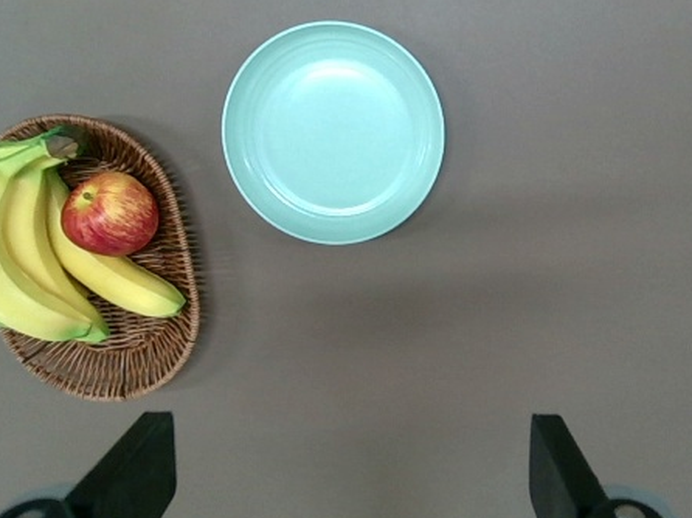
<question>Want the red-yellow apple located at (109, 214) closer to the image centre? Push it from which side, left or right? Return JSON.</question>
<answer>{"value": "left"}</answer>
<question>For the quickest grab of the red-yellow apple located at (109, 214), should the gripper parked at the left or right edge of the picture be used? Return JSON.</question>
<answer>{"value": "left"}</answer>
